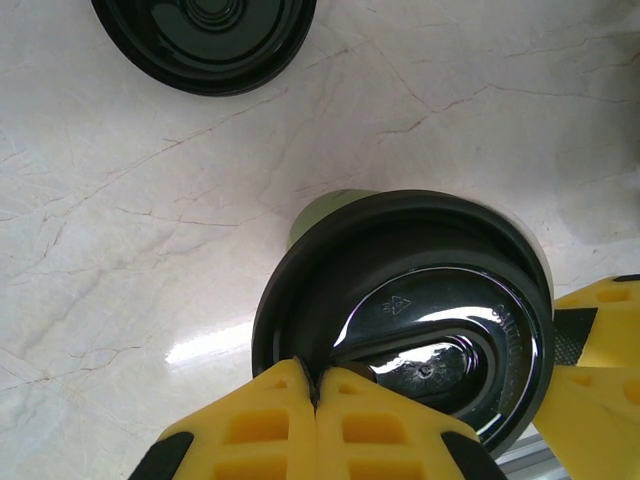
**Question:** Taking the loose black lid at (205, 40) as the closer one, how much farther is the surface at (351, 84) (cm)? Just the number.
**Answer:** 3.0

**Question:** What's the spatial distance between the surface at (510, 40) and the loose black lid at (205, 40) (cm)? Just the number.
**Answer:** 16.0

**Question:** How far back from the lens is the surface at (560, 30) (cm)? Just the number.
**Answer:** 21.4

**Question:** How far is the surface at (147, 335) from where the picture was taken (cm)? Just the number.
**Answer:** 21.7

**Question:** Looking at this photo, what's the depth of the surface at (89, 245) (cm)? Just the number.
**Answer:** 20.0

